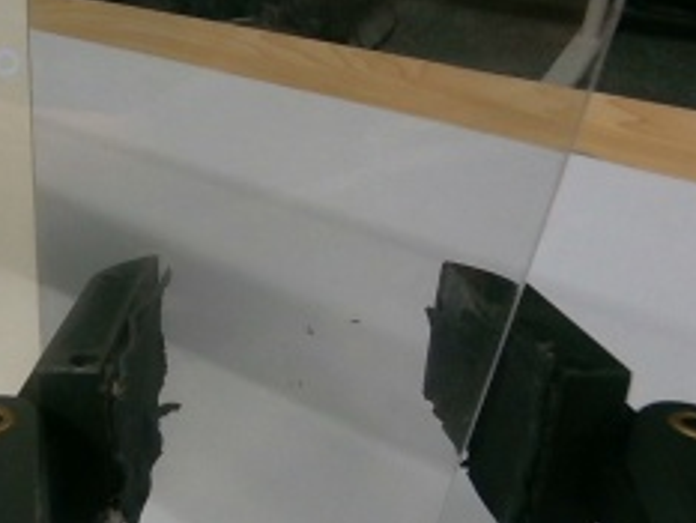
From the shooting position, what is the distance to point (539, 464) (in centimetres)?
8.0

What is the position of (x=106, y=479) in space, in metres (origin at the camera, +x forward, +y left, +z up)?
(0.070, 0.028, -0.025)

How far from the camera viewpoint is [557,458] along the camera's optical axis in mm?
79

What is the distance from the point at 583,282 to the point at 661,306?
0.028 meters

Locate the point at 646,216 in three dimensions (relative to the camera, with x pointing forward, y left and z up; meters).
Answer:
(0.305, -0.126, 0.019)

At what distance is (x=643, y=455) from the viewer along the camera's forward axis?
0.071 metres

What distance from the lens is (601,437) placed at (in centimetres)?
7.9

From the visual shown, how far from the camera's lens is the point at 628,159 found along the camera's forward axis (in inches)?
14.32

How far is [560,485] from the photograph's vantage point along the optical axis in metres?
0.081

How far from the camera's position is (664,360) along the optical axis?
0.251 meters

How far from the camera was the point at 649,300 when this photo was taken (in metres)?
0.272

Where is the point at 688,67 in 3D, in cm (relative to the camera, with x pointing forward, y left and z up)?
(158.1, -73.2, 42.5)

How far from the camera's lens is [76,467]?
70 millimetres

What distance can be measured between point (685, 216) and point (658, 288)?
0.047 metres
